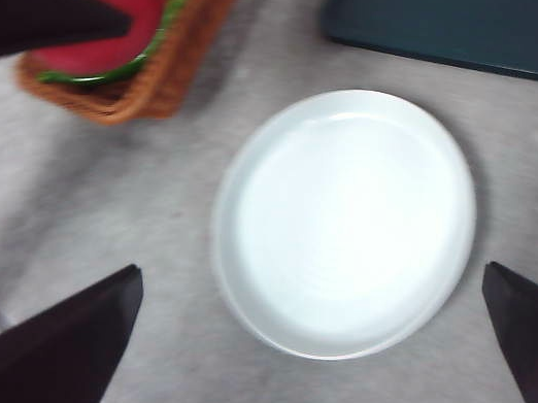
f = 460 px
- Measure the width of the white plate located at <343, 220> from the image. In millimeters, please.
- roughly 186 millimeters
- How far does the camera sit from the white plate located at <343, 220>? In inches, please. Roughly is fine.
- roughly 13 inches
